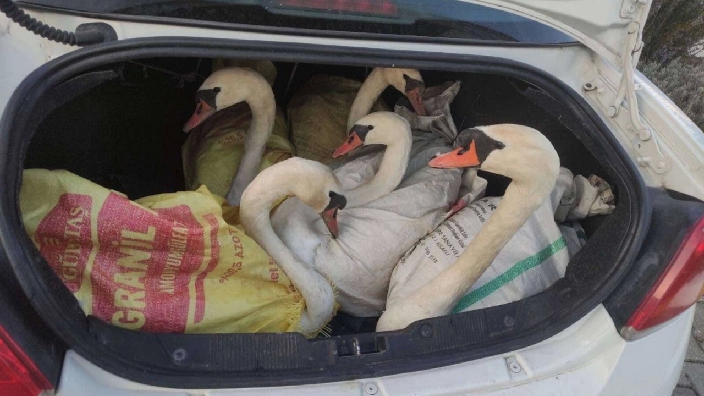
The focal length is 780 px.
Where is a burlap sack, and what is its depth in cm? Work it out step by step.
Position in the image: (157, 258)
Opposite edges: (22, 207), (301, 311)
Apparent span = √((301 − 22)² + (311 − 207)²) = 298 px
True span ≈ 50.0 cm
Depth = focal length × true span / apparent span = 780 × 50.0 / 298 = 130.9 cm
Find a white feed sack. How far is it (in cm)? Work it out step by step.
Position in the image: (375, 218)
Opposite edges: (326, 275), (457, 83)
Apparent span = √((457 − 326)² + (275 − 83)²) = 232 px
True span ≈ 49.2 cm
Depth = focal length × true span / apparent span = 780 × 49.2 / 232 = 165.4 cm
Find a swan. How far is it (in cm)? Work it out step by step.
Position in the image: (502, 224)
Opposite edges: (400, 328), (534, 130)
Apparent span = √((534 − 400)² + (328 − 130)²) = 239 px
True span ≈ 41.1 cm
Depth = focal length × true span / apparent span = 780 × 41.1 / 239 = 134.1 cm
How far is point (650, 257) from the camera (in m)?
1.233
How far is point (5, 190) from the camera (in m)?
1.040
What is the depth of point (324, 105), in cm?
217.0
